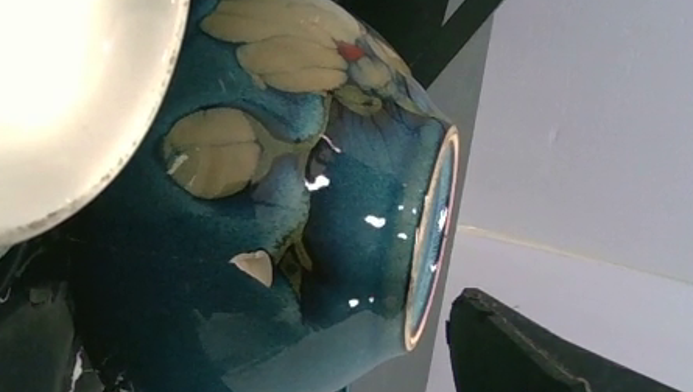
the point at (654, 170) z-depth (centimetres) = 64.4
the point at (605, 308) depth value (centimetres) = 73.5
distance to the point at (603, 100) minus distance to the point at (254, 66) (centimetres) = 46.9
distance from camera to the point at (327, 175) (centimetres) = 13.0
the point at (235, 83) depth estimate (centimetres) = 13.4
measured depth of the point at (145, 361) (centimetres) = 13.6
